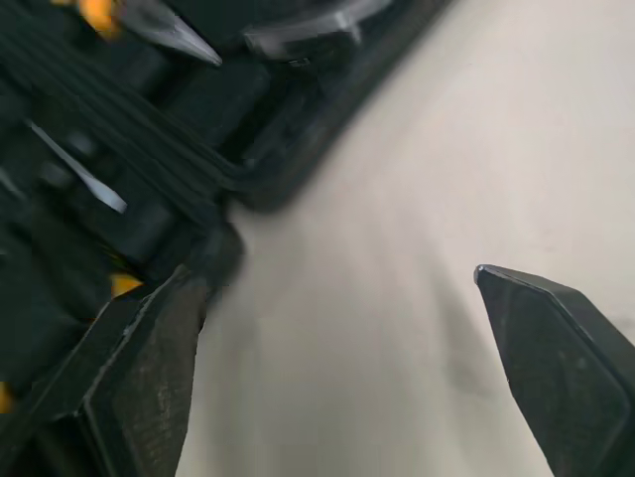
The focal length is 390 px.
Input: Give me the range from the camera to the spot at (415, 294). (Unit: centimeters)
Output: about 12.7 cm
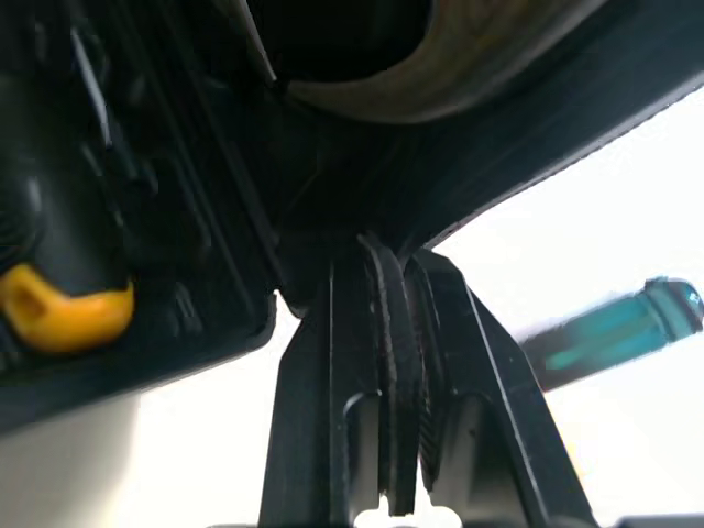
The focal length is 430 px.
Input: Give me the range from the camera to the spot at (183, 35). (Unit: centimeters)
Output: about 10.9 cm
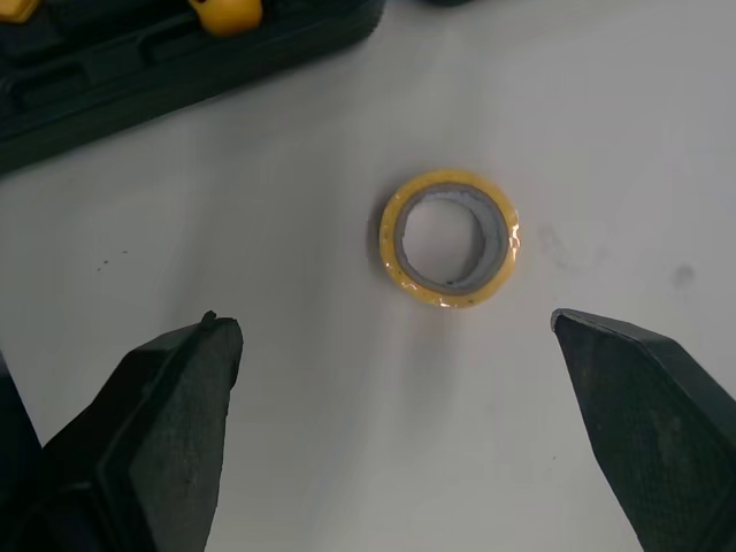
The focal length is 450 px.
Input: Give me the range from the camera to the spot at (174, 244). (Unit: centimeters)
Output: about 14.8 cm
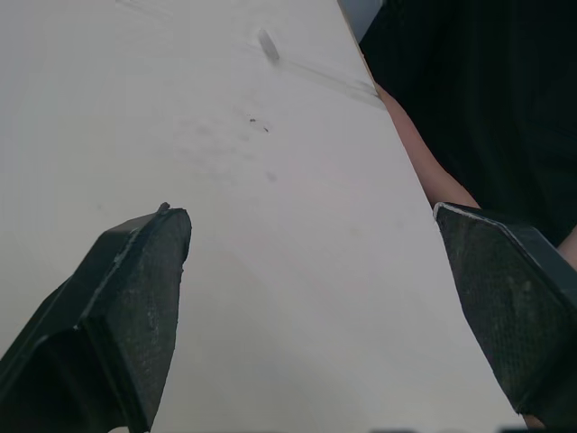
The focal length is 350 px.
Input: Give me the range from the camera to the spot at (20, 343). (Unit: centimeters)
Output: about 5.3 cm
